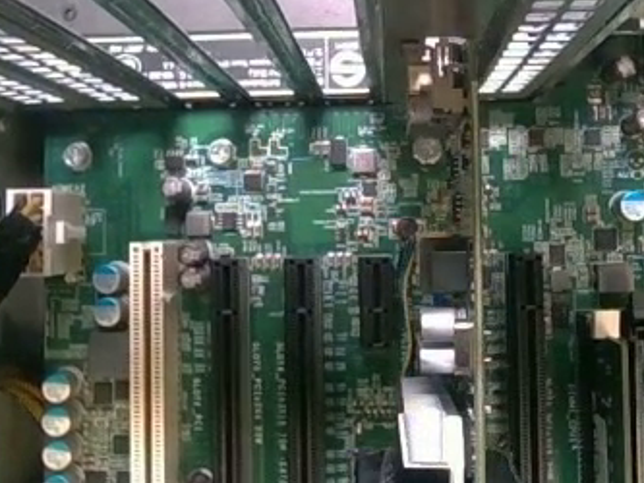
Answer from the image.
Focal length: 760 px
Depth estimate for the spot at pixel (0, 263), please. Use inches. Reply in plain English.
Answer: It's 6.5 inches away.
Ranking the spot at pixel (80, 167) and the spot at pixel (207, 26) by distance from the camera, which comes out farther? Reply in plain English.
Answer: Looks like the spot at pixel (80, 167).
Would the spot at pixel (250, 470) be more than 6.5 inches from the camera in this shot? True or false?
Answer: true
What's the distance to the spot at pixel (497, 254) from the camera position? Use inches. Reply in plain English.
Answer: 8.4 inches from the camera.
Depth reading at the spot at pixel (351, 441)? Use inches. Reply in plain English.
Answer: I'd say 8.5 inches.
